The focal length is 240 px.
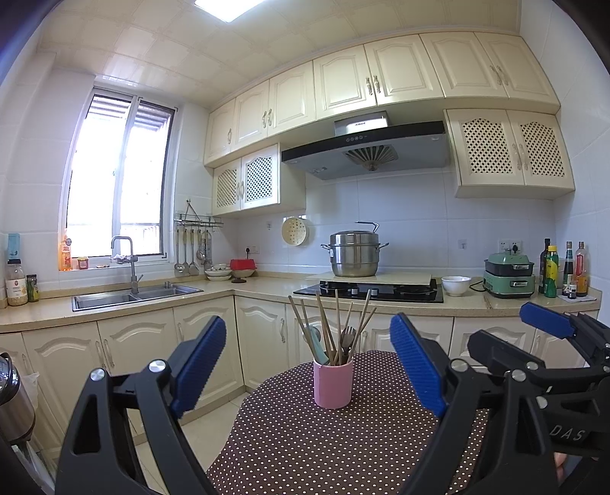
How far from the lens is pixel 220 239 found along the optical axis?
6.580 ft

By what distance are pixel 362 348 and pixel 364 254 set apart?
1.553ft

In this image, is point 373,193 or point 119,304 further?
point 373,193

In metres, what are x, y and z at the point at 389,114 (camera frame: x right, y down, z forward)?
(0.460, -0.781, 1.084)

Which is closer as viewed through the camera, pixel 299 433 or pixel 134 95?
pixel 299 433

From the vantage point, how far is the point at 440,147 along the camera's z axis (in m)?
0.954

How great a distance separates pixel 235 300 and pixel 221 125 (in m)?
1.483

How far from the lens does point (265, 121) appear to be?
143.6cm

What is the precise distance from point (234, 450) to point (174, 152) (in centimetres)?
202.6

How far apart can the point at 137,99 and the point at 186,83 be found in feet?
1.468

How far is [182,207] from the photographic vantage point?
166.8cm

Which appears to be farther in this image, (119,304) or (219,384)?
(219,384)

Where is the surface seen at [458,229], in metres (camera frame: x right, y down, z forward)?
(0.914, -0.152, 1.196)

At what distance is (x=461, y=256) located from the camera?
1.196m

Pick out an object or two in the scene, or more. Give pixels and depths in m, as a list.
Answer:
- fork (348, 337): 0.447 m

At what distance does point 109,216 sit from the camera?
1.157 meters

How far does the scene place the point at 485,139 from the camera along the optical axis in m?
0.820

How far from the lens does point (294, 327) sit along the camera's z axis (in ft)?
3.807
